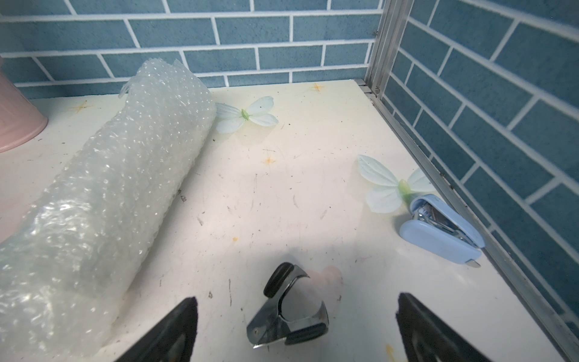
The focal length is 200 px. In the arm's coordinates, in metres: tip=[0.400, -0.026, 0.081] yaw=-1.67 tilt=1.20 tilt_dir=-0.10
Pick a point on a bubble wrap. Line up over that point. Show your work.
Bubble wrap: pixel (73, 255)
Spot straight below the gripper: (291, 327)
Offset right in the image ≈ -0.128 m
Offset up in the image ≈ 0.023 m
Image right, in the arm's axes = (cos(yaw), sin(yaw)) = (cos(-1.67), sin(-1.67)) = (-0.099, -0.995)
Image up, in the arm's axes = (-sin(yaw), cos(yaw)) = (0.995, -0.099)
Move = offset right · image right + offset up · image up = -0.128 · (-0.099, -0.995) + 0.023 · (0.995, -0.099) = (0.036, 0.125) m
Goal = tip + move = (0.400, -0.026) + (0.036, 0.125) = (0.436, 0.099) m
Length of the move = √(0.036² + 0.125²) = 0.130 m
Lined up to begin with (within 0.02 m)? 0.130 ≥ 0.02, so no
